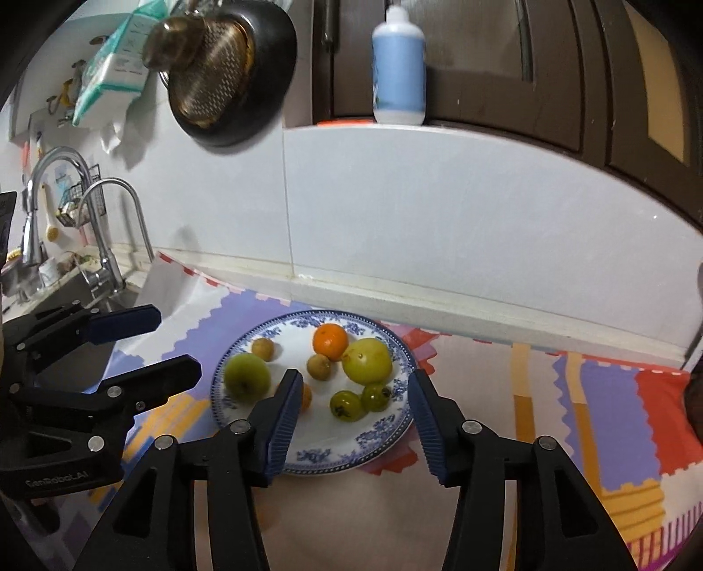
Question: Give me the range from the camera to the surface at <573, 197>.
[1] 201 mm
[2] 288 mm
Answer: 1

Question: How far is the surface at <297, 154> from me, looking through this camera?
[1] 281 mm
[2] 557 mm
Answer: 1

Question: Give the depth of the surface at <349, 304> relative to the camera.
[1] 166 mm
[2] 355 mm
Answer: 2

Question: What's the distance to the surface at <285, 416> from the camera position?
[1] 43 mm
[2] 188 mm
[3] 90 mm
[4] 20 mm
Answer: 3

Question: How much depth separates the surface at <330, 99> from the surface at <280, 293>?
[1] 99 mm
[2] 67 mm
Answer: 1

Question: Please estimate how far the surface at <573, 197> lies from the surface at <297, 154>.
[1] 2924 mm
[2] 315 mm
[3] 1392 mm
[4] 662 mm
Answer: 2

Question: How far from the camera would you say the surface at <359, 191> is?
[1] 285 mm
[2] 100 mm
[3] 169 mm
[4] 60 mm
Answer: 1

